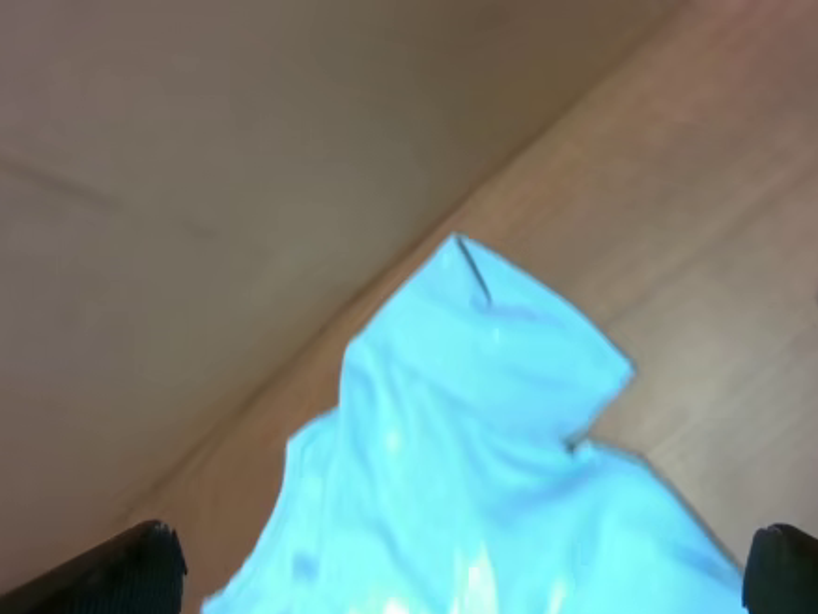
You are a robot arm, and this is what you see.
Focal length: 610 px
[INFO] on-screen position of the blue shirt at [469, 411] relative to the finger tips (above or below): above
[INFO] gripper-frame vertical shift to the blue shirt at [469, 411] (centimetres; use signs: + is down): 20.0
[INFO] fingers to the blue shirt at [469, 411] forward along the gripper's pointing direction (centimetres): 36.4
